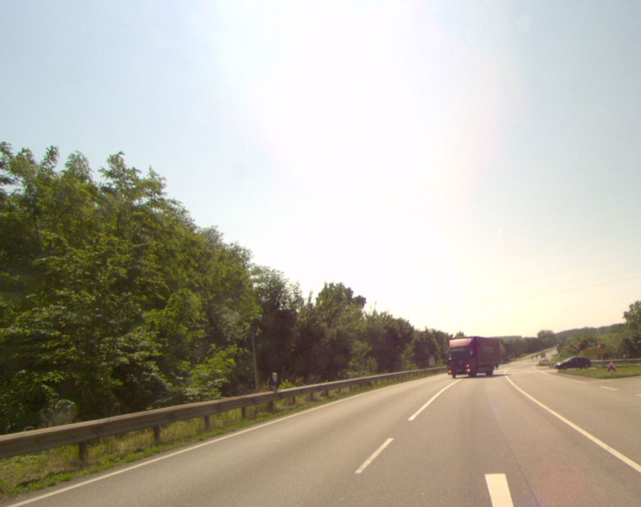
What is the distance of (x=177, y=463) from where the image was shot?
9.32 m

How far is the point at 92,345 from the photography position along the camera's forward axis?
17042 millimetres

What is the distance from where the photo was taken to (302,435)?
38.3 ft

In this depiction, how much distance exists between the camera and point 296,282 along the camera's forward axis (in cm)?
3175

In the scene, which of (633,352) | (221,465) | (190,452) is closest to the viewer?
(221,465)

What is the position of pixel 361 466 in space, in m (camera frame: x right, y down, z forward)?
(0.58, 3.30, 7.66)

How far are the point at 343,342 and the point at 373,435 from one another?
21.3 metres

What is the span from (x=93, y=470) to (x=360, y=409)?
9.20 m

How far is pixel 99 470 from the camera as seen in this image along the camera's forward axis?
914 cm

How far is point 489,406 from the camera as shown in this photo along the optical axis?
606 inches

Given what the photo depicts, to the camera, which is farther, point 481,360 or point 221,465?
point 481,360

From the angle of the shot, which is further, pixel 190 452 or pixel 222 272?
pixel 222 272

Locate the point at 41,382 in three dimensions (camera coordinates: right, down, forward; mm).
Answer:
(-7360, 3754, 16506)

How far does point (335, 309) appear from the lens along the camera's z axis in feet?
114

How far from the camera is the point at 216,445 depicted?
1104 centimetres

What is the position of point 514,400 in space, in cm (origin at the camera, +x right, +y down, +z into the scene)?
(695, 522, 1694)

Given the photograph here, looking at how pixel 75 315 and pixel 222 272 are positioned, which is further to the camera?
pixel 222 272

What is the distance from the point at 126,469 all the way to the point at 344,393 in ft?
52.5

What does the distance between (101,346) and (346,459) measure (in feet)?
34.4

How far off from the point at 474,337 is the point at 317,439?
34.5 meters

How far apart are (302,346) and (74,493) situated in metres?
28.0

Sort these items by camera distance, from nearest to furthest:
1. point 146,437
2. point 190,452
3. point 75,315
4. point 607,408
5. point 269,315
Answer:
1. point 190,452
2. point 146,437
3. point 607,408
4. point 75,315
5. point 269,315

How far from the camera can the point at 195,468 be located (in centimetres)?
872
